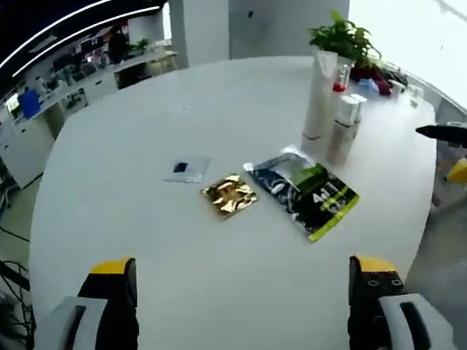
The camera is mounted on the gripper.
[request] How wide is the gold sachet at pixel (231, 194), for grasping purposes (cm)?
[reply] 5.7 centimetres
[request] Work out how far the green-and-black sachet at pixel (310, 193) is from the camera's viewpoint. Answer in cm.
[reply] 26.0 centimetres
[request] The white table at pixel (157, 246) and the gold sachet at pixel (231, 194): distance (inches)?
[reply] 4.9 inches
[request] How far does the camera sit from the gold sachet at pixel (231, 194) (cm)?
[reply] 26.8 centimetres
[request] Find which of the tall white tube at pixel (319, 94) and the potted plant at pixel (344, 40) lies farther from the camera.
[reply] the potted plant
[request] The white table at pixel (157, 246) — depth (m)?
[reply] 0.212 metres
